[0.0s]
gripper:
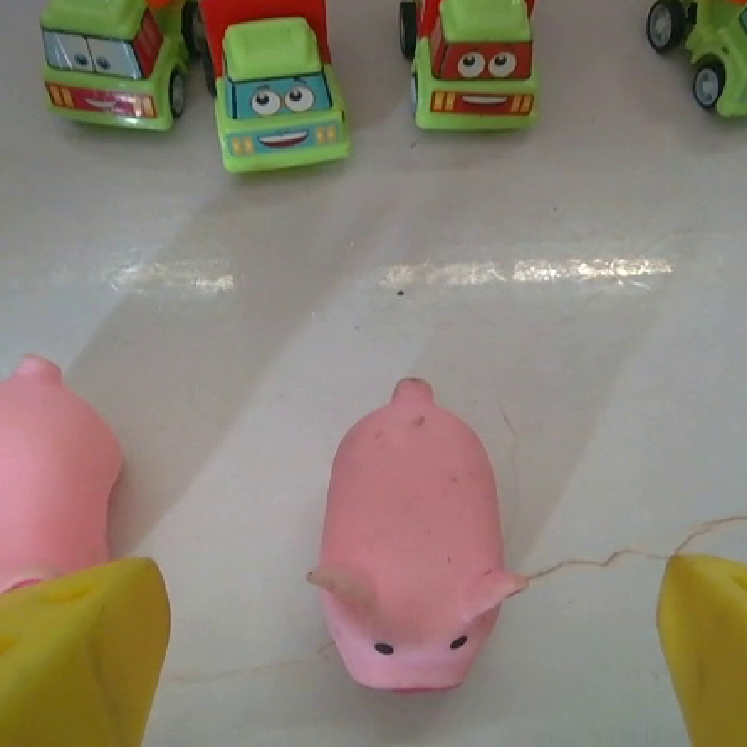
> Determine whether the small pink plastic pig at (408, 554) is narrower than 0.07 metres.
Yes.
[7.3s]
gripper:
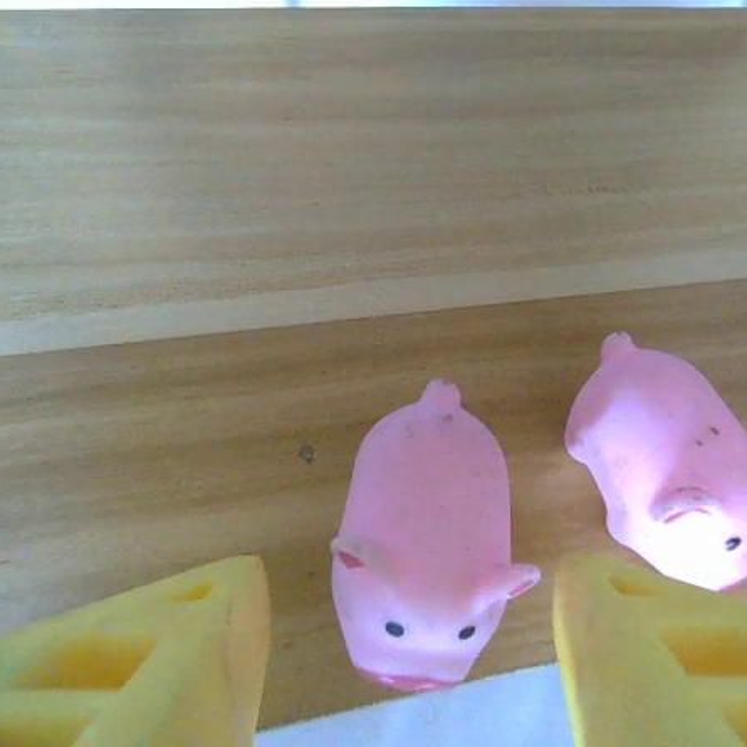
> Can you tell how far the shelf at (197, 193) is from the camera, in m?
0.165 metres.
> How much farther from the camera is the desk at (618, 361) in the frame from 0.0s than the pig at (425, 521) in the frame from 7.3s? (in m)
0.036 metres.
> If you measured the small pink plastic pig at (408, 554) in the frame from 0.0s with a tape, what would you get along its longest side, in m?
0.045 metres.
